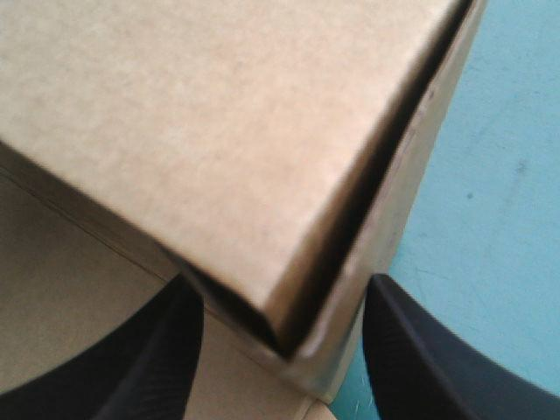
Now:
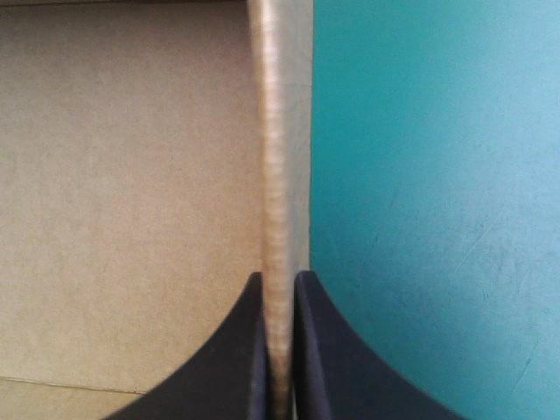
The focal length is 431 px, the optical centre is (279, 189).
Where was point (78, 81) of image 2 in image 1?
out of view
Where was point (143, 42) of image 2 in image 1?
out of view
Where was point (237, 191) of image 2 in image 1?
out of view
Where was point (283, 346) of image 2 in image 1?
moved
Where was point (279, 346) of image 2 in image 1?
moved
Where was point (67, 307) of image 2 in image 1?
out of view
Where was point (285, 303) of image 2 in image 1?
moved
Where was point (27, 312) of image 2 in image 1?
out of view
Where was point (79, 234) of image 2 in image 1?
out of view
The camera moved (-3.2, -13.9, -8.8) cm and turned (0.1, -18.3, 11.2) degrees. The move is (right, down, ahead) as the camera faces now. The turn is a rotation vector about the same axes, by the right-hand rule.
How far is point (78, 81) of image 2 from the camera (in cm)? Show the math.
Match in image 1: out of view, so can't triangulate
Estimated depth ≈ 19.1 cm
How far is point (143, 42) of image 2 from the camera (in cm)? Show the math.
Match in image 1: out of view, so can't triangulate
Estimated depth ≈ 18.3 cm
